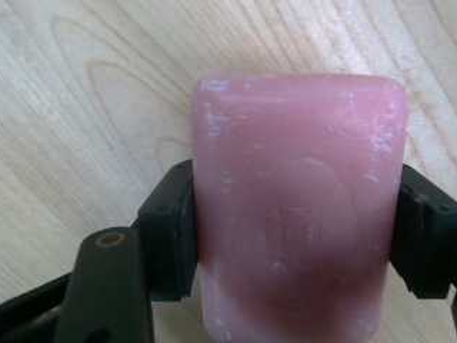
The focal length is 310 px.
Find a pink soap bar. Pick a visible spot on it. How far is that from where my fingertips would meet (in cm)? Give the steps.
Where the fingertips would meet: at (295, 195), depth ~ 11.2 cm
Pink soap bar: at (299, 135), depth ~ 6.9 cm
Forward = object depth - fingertip depth = 6.9 - 11.2 = -4.3 cm
Right of the fingertips ~ -0.3 cm
Down from the fingertips ~ -1.7 cm
Distance = sqrt(forward**2 + right**2 + down**2) = sqrt((-4.3)**2 + (-0.3)**2 + (-1.7)**2) = 4.6 cm
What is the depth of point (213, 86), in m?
0.07
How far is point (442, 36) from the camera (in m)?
0.09
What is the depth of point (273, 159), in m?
0.07
